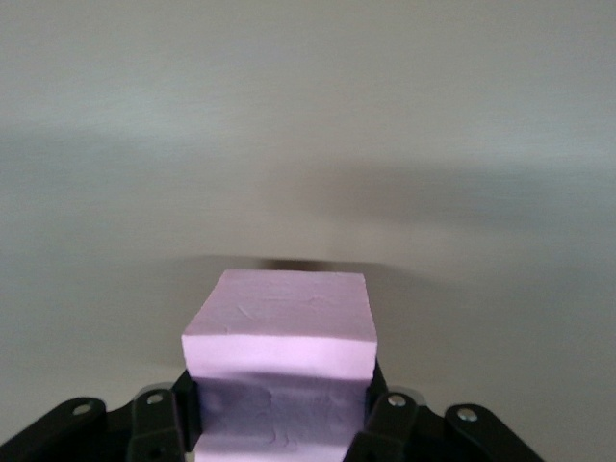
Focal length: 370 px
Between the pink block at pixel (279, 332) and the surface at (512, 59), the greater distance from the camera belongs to the surface at (512, 59).
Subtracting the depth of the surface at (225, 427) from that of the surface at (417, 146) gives 0.066 metres.
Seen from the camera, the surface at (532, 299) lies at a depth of 0.208 metres.
